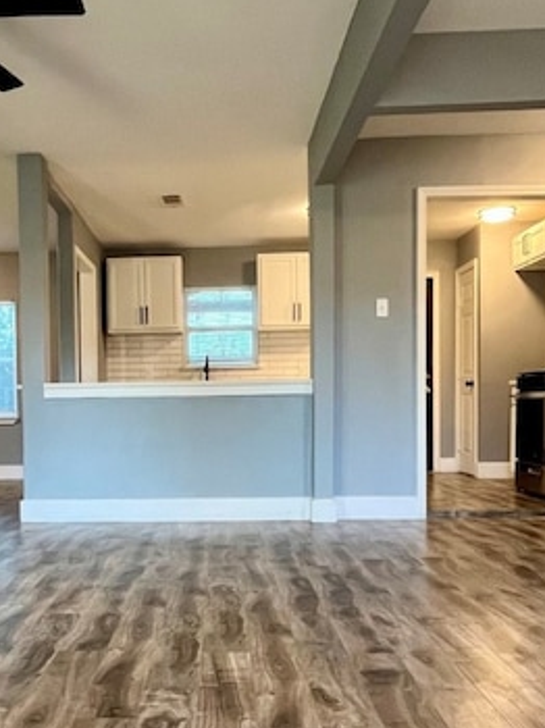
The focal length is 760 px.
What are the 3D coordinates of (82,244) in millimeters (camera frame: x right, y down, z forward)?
(-1765, -1064, 6835)

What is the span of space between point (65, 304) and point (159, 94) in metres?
2.08

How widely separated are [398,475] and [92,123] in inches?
120

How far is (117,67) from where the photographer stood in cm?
396

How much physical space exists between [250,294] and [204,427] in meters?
3.41

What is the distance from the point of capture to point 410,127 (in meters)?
5.27

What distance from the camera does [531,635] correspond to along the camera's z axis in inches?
103

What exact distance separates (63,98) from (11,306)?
466cm

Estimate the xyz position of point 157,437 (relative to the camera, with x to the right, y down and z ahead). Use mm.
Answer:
(-830, 532, 5202)

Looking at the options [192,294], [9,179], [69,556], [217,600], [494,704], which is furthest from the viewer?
[192,294]

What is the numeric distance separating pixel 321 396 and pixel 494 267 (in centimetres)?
343

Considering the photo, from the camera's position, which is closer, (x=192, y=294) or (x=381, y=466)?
(x=381, y=466)

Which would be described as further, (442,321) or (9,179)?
(442,321)

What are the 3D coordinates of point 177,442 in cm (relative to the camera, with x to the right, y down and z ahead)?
(-69, 56, 522)

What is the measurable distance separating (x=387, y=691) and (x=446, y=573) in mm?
1639

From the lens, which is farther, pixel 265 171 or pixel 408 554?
pixel 265 171

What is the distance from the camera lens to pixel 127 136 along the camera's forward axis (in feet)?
16.3

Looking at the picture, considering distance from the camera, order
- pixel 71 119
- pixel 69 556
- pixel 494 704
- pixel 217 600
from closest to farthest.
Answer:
1. pixel 494 704
2. pixel 217 600
3. pixel 69 556
4. pixel 71 119

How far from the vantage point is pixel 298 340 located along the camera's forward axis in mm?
8314

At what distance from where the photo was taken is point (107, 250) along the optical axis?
820 cm

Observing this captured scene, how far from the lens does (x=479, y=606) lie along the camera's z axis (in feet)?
9.76

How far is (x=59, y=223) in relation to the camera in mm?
5892

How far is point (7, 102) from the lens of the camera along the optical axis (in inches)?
169
